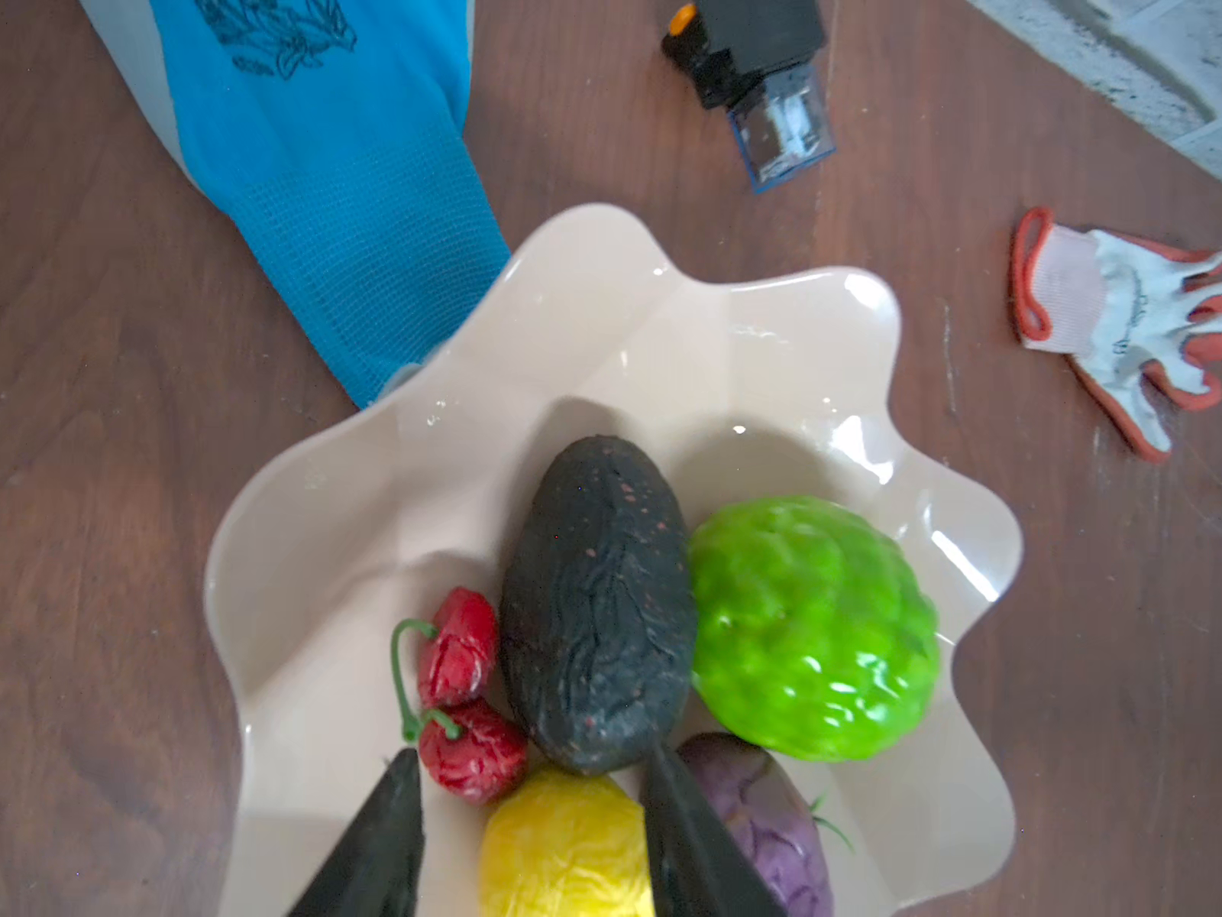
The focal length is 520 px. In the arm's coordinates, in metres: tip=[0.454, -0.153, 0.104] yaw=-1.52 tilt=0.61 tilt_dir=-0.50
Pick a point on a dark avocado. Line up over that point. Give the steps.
Dark avocado: at (597, 613)
Spot straight below the gripper: (467, 680)
Error right in the picture ≈ 0.029 m
Error up in the picture ≈ 0.020 m
Picture right, in the arm's axes = (cos(yaw), sin(yaw)) = (cos(-1.52), sin(-1.52)) = (0.051, -0.999)
Picture up, in the arm's axes = (-sin(yaw), cos(yaw)) = (0.999, 0.051)
Move = error right · picture right + error up · picture up = 0.029 · (0.051, -0.999) + 0.020 · (0.999, 0.051) = (0.021, -0.028) m
Target = tip + move = (0.454, -0.153) + (0.021, -0.028) = (0.475, -0.181) m
Distance to move = √(0.021² + (-0.028)²) = 0.035 m
Lined up before moving (within 0.02 m)? 0.035 ≥ 0.02, so no
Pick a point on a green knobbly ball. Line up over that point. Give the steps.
Green knobbly ball: at (816, 666)
Spot straight below the gripper: (467, 680)
Error right in the picture ≈ 0.085 m
Error up in the picture ≈ 0.006 m
Picture right, in the arm's axes = (cos(yaw), sin(yaw)) = (cos(-1.52), sin(-1.52)) = (0.051, -0.999)
Picture up, in the arm's axes = (-sin(yaw), cos(yaw)) = (0.999, 0.051)
Move = error right · picture right + error up · picture up = 0.085 · (0.051, -0.999) + 0.006 · (0.999, 0.051) = (0.010, -0.085) m
Target = tip + move = (0.454, -0.153) + (0.010, -0.085) = (0.464, -0.238) m
Distance to move = √(0.010² + (-0.085)²) = 0.086 m
Lined up before moving (within 0.02 m)? 0.086 ≥ 0.02, so no
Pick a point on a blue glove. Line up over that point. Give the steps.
Blue glove: at (317, 90)
Spot straight below the gripper: (467, 680)
Error right in the picture ≈ -0.041 m
Error up in the picture ≈ 0.159 m
Picture right, in the arm's axes = (cos(yaw), sin(yaw)) = (cos(-1.52), sin(-1.52)) = (0.051, -0.999)
Picture up, in the arm's axes = (-sin(yaw), cos(yaw)) = (0.999, 0.051)
Move = error right · picture right + error up · picture up = -0.041 · (0.051, -0.999) + 0.159 · (0.999, 0.051) = (0.157, 0.049) m
Target = tip + move = (0.454, -0.153) + (0.157, 0.049) = (0.611, -0.104) m
Distance to move = √(0.157² + 0.049²) = 0.164 m
Lined up before moving (within 0.02 m)? 0.164 ≥ 0.02, so no
